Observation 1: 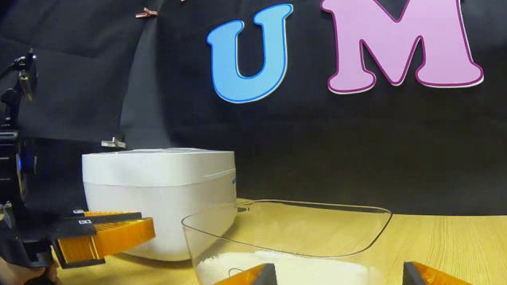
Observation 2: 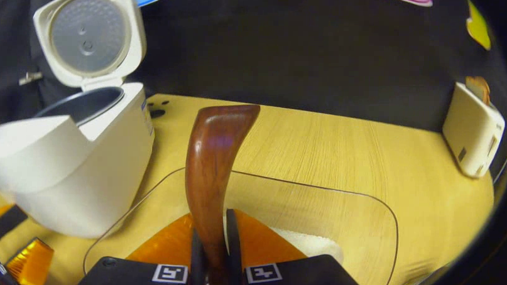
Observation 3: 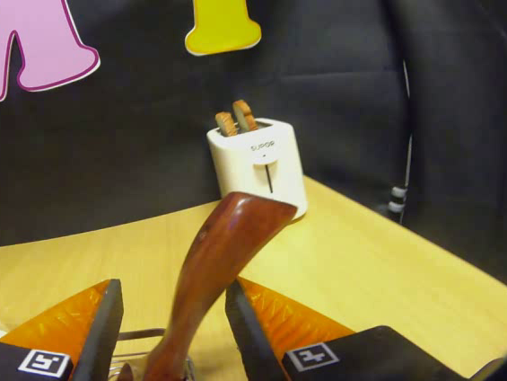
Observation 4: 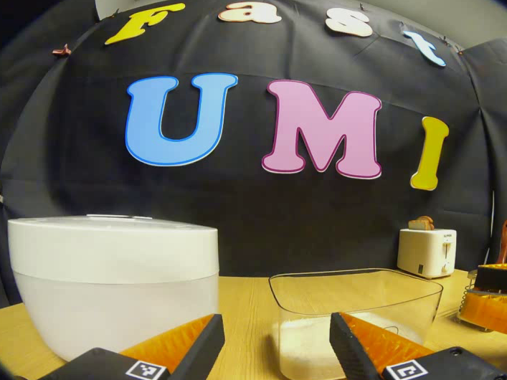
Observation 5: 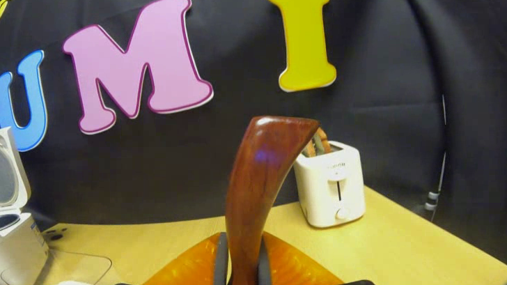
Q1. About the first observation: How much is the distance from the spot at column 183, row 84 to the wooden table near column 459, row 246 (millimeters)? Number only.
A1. 946

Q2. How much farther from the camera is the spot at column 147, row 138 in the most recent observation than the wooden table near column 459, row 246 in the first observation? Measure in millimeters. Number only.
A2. 196

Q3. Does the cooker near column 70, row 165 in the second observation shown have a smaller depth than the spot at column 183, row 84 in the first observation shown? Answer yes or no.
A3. Yes.

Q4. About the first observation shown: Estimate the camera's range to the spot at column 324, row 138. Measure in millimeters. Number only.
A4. 606

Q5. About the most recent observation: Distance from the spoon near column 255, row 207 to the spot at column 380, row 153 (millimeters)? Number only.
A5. 561

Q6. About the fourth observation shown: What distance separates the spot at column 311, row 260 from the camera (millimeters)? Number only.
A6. 647

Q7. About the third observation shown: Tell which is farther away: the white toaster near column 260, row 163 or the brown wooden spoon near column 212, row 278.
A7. white toaster

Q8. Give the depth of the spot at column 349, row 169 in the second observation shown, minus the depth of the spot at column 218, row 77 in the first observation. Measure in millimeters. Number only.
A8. -429

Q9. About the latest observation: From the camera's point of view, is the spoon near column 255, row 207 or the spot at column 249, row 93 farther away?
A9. spot at column 249, row 93

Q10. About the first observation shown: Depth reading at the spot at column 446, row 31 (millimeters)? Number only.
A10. 383

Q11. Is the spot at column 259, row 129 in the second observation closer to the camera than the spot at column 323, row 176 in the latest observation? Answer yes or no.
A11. No.

